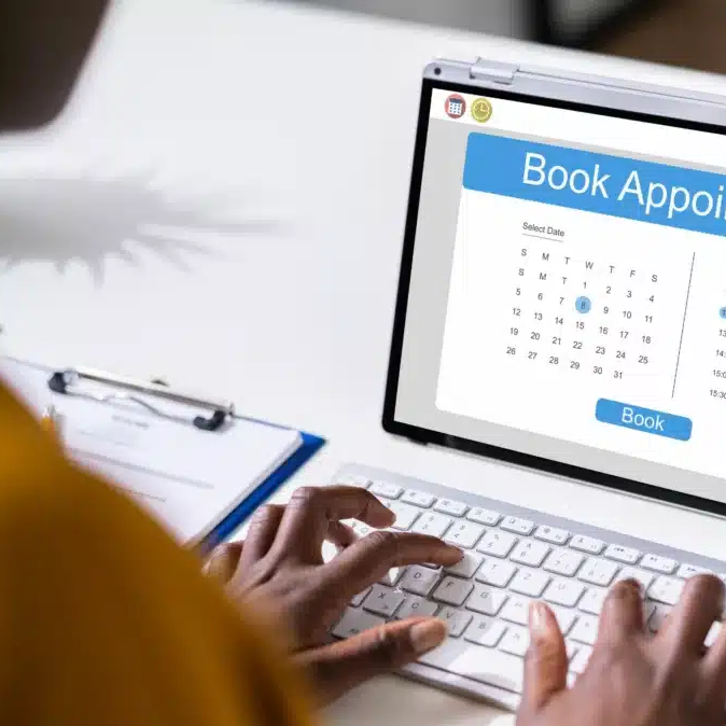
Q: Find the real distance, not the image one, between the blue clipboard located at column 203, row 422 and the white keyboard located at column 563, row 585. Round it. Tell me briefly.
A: 27 centimeters or so.
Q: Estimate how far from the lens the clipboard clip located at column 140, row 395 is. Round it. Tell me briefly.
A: 119 centimeters.
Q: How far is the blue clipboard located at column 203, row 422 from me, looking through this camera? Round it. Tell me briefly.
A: That's 116 centimeters.
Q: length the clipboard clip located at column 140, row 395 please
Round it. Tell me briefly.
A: around 11 centimeters
